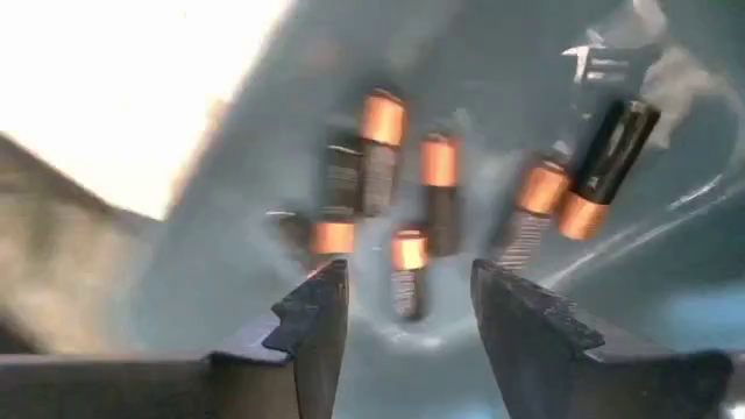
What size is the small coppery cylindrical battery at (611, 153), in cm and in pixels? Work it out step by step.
Physical size: about 5.0 cm
Edge pixels: (567, 236), (640, 101)
Size in the image = sqrt((640 - 567)^2 + (236 - 101)^2) = 153 px
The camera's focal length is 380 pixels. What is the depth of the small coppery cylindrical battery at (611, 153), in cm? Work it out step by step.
Distance from the camera = focal length * physical size / size in the image = 380 * 5.0 / 153 = 12.4 cm
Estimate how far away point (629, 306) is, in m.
0.152
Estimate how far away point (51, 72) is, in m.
0.171
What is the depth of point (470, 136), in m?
0.139
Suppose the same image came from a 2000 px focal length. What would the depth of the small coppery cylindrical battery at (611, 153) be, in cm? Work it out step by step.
Distance from the camera = focal length * physical size / size in the image = 2000 * 5.0 / 153 = 65.4 cm
